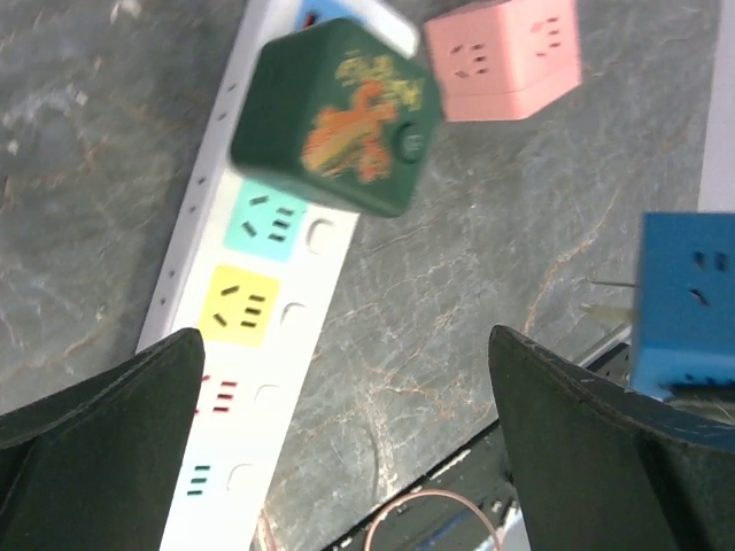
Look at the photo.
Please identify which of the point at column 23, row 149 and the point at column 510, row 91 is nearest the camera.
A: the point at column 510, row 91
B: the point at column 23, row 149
B
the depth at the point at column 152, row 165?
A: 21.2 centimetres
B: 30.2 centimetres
A
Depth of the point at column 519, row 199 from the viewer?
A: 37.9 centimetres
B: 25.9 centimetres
A
